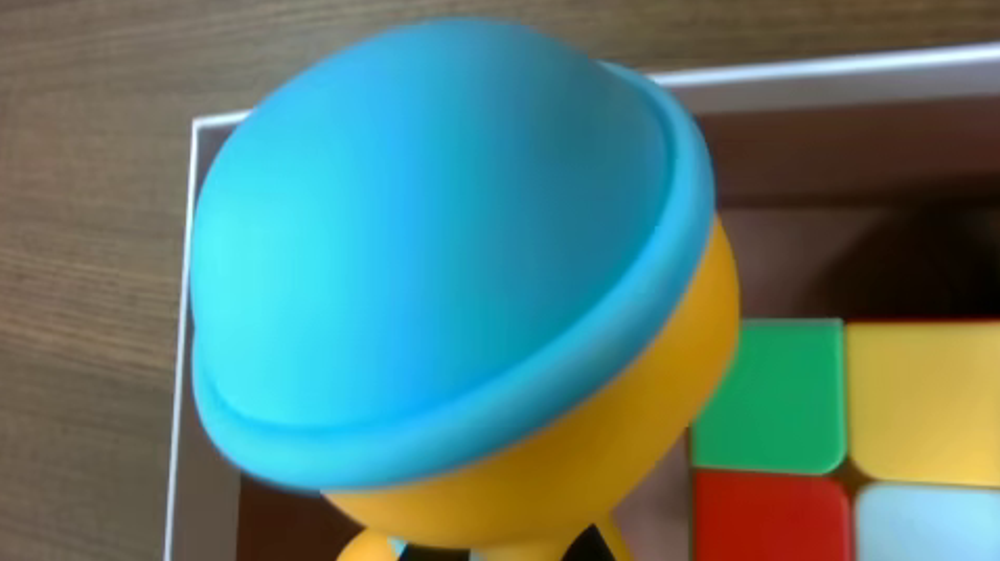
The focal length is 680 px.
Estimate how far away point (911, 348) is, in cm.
10.9
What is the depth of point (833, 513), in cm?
11.0
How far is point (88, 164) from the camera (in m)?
0.249
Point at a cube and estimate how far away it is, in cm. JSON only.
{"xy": [936, 373], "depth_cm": 10.8}
